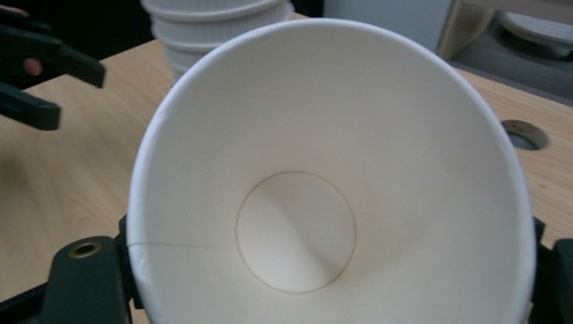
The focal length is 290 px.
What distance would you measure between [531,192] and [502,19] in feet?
6.080

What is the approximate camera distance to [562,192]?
262mm

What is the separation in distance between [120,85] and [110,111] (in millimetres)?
64

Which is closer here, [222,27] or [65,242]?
[222,27]

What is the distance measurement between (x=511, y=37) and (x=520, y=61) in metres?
0.278

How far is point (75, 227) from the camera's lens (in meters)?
0.269

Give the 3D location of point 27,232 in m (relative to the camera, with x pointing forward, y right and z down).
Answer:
(0.268, -0.237, 0.066)

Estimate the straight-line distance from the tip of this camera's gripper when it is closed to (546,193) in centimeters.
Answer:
27.2

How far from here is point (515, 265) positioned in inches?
2.43

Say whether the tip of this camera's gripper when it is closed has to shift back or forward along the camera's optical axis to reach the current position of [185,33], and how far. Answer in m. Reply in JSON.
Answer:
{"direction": "forward", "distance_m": 0.027}

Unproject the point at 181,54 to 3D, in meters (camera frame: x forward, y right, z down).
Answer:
(0.149, -0.053, -0.054)

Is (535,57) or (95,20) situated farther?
(535,57)

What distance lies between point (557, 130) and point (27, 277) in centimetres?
52.5

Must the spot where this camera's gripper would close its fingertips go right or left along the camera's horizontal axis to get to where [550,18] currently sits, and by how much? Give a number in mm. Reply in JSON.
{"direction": "right", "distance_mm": 992}

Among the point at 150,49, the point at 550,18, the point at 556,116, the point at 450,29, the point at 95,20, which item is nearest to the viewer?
the point at 556,116

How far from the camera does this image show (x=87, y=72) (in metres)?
0.270

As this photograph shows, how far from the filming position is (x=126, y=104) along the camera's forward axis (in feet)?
1.307

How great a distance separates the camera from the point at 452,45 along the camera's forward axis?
1475 millimetres

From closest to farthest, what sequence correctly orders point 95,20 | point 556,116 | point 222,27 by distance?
1. point 222,27
2. point 556,116
3. point 95,20

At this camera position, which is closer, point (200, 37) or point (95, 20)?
point (200, 37)

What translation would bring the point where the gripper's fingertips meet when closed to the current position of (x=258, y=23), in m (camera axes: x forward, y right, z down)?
(0.029, -0.022, -0.074)

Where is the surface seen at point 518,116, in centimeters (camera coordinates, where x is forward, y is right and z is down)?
(33.4, 26.6, -5.2)

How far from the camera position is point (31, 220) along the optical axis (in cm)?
27.7

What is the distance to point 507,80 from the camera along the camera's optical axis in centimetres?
137.6

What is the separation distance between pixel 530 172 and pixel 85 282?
1.158 feet

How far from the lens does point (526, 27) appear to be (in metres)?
1.480

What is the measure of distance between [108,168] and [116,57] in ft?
0.911
